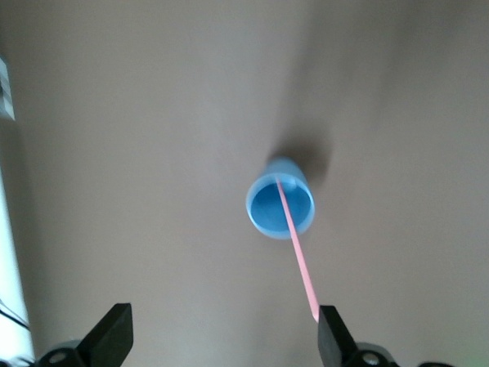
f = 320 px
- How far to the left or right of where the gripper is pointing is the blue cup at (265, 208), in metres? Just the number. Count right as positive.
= 0.034
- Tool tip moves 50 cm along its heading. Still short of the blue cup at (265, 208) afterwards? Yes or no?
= No
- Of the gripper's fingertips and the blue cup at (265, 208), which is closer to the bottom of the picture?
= The gripper's fingertips
